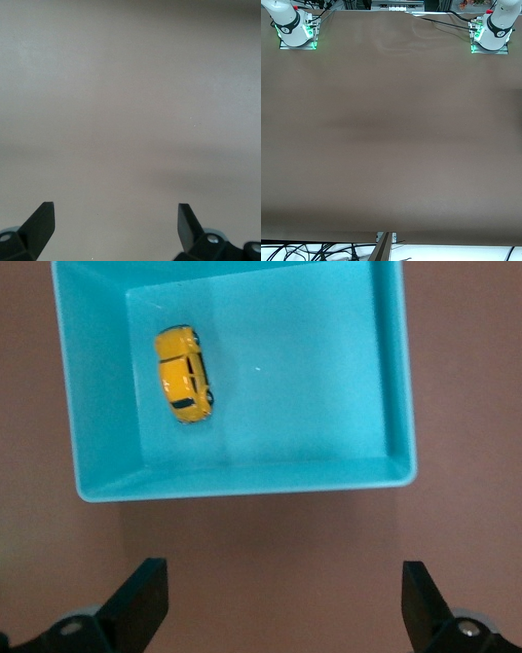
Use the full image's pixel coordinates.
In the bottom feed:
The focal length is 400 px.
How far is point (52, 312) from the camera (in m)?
0.485
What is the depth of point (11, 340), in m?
0.494
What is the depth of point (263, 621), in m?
0.472
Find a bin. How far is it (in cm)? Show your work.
Pixel: (405, 372)
Edge pixels: (64, 373), (407, 343)
Apparent span = √((407 - 64)² + (373 - 343)²) = 344 px
Actual span ≈ 31.8 cm
Depth = focal length · actual span / apparent span = 400 · 31.8 / 344 = 37.0 cm
